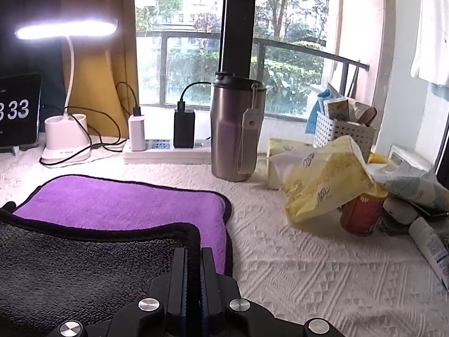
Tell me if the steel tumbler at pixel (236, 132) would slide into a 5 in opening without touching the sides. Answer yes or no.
yes
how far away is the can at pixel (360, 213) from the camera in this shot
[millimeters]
The depth is 271 mm.
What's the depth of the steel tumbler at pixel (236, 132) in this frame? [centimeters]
Maybe 36.6 cm.
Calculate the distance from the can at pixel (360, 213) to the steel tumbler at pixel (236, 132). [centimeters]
Somewhere around 20.9 cm.
